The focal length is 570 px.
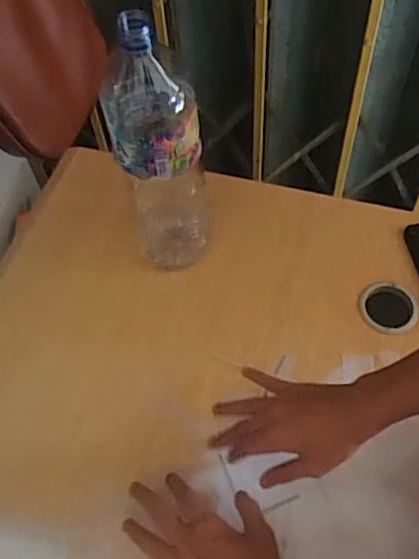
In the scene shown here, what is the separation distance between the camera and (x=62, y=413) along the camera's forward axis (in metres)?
0.609

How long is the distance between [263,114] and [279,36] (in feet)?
0.475

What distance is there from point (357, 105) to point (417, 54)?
0.145m

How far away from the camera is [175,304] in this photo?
26.49 inches

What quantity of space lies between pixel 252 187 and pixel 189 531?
43.2 cm

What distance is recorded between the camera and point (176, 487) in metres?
0.539

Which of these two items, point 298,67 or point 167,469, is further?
point 298,67

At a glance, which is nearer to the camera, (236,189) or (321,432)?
(321,432)

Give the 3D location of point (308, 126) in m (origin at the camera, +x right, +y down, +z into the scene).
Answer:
(0.182, -0.280, 1.033)

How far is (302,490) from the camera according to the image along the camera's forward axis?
556 mm

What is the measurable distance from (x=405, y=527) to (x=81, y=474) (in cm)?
31.6

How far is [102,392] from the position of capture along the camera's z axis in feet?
2.036

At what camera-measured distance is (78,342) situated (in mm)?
651

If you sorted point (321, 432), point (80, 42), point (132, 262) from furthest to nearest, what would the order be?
point (80, 42) → point (132, 262) → point (321, 432)

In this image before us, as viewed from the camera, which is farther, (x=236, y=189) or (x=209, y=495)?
(x=236, y=189)

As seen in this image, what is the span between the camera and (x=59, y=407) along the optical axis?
24.11 inches

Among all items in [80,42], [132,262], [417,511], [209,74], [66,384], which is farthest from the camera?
[209,74]

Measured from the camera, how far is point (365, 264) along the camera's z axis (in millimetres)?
694

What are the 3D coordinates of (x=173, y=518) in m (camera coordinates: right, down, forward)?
(-0.031, 0.209, 0.513)

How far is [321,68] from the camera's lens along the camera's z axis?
0.951 meters

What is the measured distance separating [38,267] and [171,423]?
0.261 meters

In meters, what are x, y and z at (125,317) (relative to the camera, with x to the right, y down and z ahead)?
(-0.095, 0.043, 0.668)

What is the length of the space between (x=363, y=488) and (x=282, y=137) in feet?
2.209
